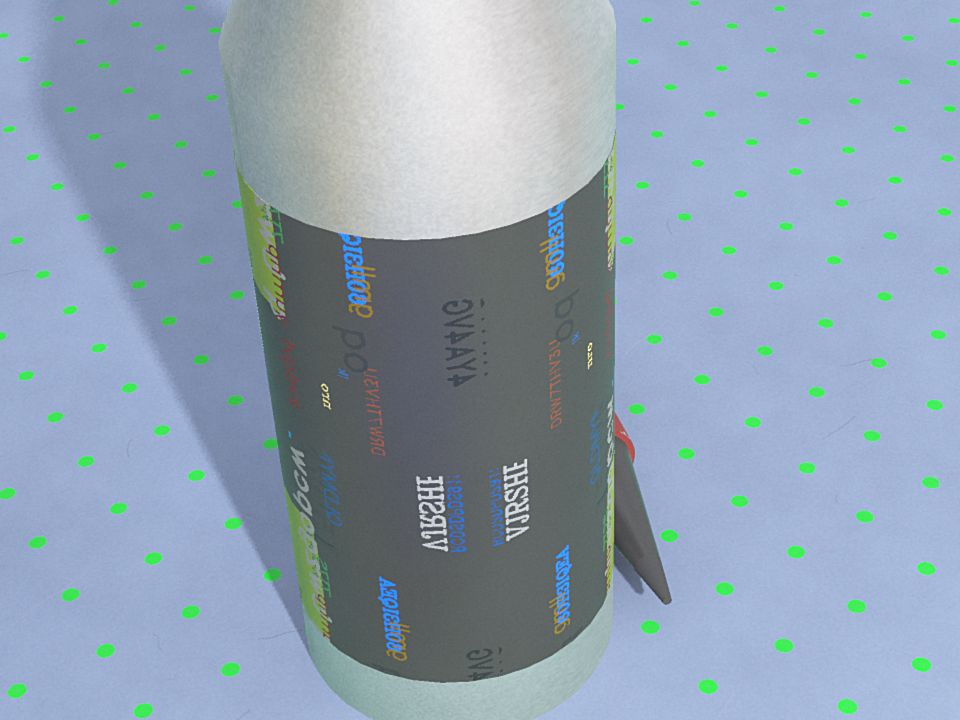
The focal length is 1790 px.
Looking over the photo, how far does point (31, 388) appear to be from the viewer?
42.2cm

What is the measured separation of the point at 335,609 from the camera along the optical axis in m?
0.326

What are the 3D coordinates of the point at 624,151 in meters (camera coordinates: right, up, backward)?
(0.040, 0.057, -0.493)

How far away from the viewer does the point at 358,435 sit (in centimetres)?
29.3

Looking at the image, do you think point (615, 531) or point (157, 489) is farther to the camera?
point (157, 489)

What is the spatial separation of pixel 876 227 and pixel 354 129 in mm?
237

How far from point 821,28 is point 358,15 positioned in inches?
12.58

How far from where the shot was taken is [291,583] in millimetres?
369

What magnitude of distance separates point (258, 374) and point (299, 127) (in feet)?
0.558

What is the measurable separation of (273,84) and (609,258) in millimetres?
66

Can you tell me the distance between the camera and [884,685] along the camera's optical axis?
34.1 cm

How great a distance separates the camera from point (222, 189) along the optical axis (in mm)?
486

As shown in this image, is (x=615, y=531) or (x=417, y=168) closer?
(x=417, y=168)

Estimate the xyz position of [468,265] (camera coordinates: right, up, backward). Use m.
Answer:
(-0.002, 0.014, -0.269)

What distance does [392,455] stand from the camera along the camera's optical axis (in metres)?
0.293

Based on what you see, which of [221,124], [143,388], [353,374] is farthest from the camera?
[221,124]

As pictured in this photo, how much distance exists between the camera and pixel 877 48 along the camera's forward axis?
1.743 feet

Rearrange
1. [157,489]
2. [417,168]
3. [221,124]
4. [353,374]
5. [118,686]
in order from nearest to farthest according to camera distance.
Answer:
[417,168]
[353,374]
[118,686]
[157,489]
[221,124]

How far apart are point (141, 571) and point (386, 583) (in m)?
0.081

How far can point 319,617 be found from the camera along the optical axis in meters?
0.334

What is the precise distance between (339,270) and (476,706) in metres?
0.099

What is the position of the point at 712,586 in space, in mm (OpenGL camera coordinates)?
(47, -46, -363)
